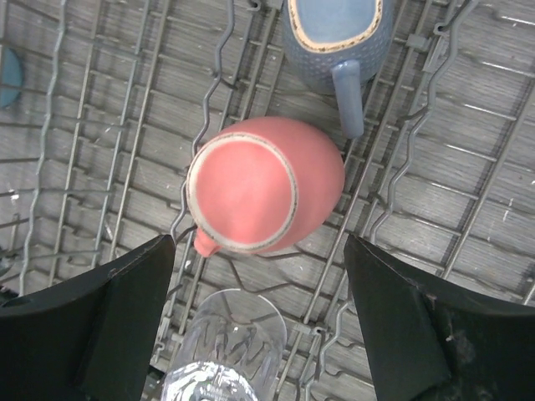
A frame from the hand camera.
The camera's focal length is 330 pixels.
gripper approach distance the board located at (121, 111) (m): Not visible.
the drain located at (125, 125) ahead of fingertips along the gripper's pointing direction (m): Not found.
